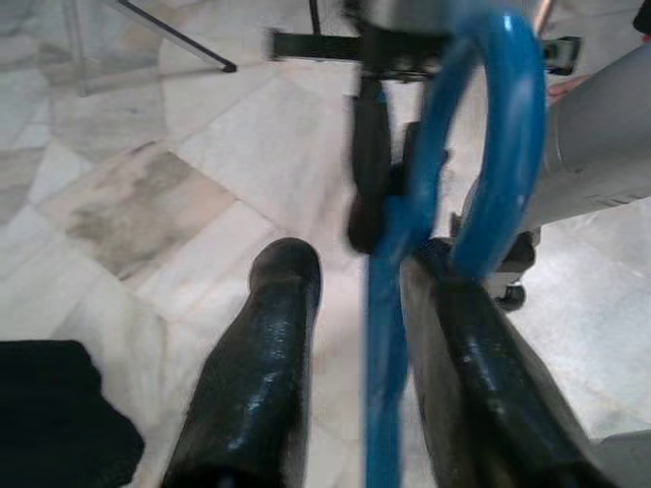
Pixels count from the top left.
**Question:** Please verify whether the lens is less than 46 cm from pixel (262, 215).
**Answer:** no

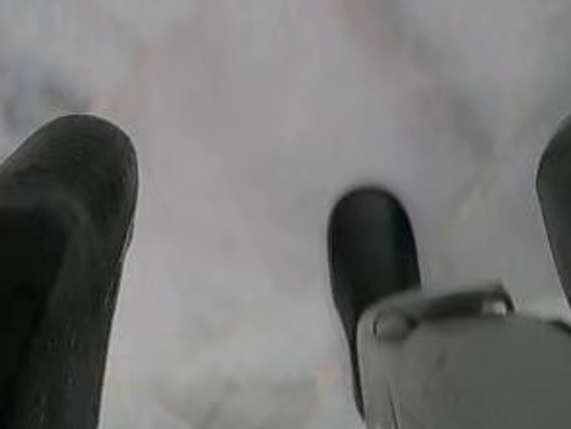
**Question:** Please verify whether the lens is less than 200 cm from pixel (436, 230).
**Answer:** yes

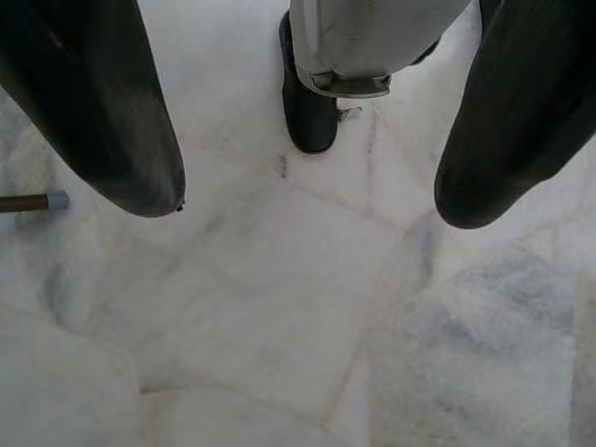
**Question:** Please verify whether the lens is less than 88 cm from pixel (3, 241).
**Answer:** yes

